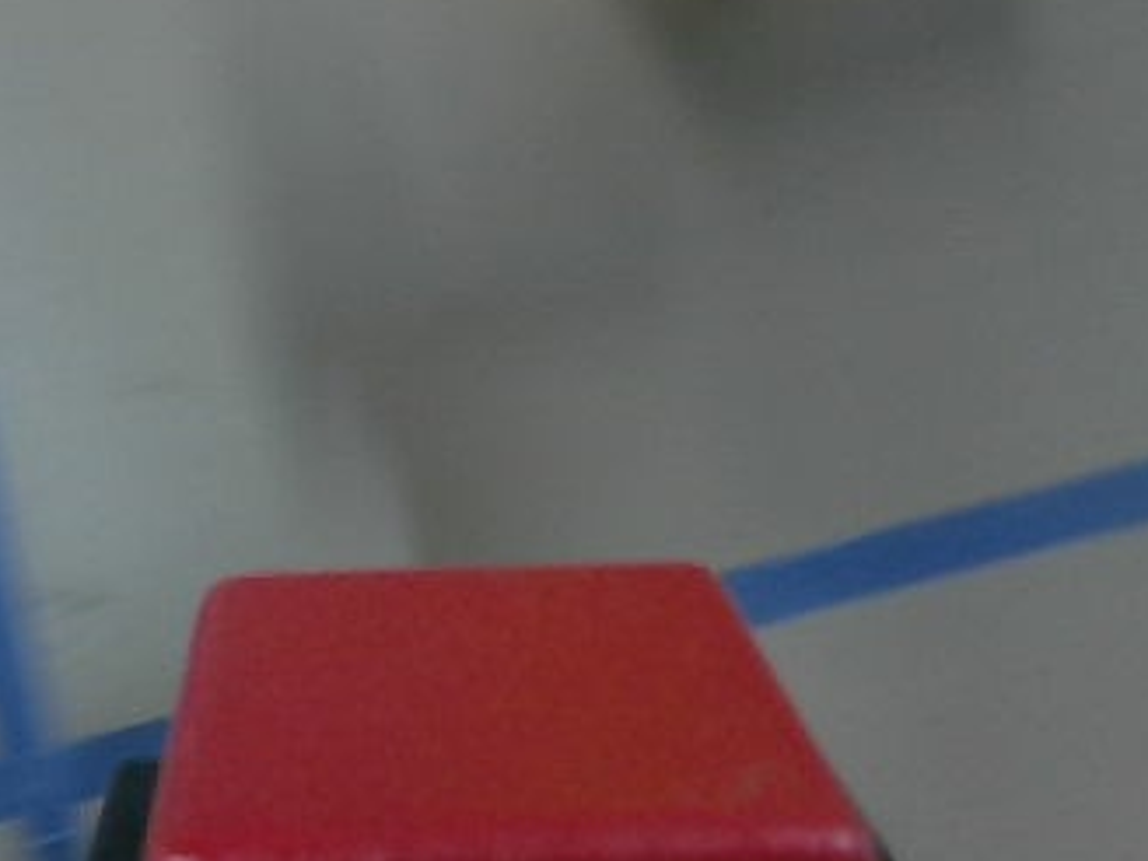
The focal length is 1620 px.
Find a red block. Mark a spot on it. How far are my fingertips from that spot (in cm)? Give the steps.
Where the fingertips would meet: pixel (464, 844), depth ≈ 16.0 cm
Red block: pixel (505, 831), depth ≈ 11.5 cm
Forward = object depth - fingertip depth = 11.5 - 16.0 = -4.5 cm
Right of the fingertips ≈ -0.1 cm
Down from the fingertips ≈ -1.7 cm
Straight-line distance = sqrt(forward^2 + right^2 + down^2) = sqrt((-4.5)^2 + (-0.1)^2 + (-1.7)^2) = 4.8 cm
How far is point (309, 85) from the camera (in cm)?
25.5
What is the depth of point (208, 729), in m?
0.129
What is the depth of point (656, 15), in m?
0.256
